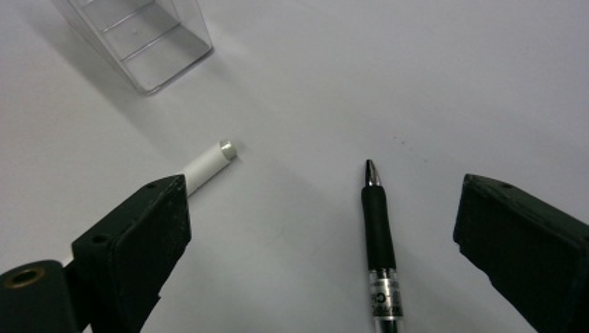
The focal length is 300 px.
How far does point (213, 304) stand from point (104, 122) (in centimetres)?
13.2

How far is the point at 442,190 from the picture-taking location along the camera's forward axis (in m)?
0.15

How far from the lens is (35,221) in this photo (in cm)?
15.9

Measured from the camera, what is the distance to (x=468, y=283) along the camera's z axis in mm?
129

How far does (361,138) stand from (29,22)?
0.28 meters

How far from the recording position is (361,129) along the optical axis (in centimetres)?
17.2

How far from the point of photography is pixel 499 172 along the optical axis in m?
0.15

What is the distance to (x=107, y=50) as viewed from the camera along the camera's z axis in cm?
16.7

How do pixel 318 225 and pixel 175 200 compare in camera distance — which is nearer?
pixel 175 200

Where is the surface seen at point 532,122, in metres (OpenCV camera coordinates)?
(0.132, -0.024, 0.165)

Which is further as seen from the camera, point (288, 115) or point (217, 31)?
point (217, 31)

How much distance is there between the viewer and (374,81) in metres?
0.19

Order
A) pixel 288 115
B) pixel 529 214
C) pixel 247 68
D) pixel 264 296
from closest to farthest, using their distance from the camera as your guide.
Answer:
pixel 529 214, pixel 264 296, pixel 288 115, pixel 247 68

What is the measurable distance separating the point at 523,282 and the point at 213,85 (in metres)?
0.18

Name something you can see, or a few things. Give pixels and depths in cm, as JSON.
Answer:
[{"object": "black pen", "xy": [378, 229], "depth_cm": 13.7}]

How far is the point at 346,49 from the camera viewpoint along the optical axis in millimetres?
203

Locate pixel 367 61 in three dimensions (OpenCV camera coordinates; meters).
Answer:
(0.048, -0.068, 0.196)

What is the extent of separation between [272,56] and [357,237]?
0.13 metres
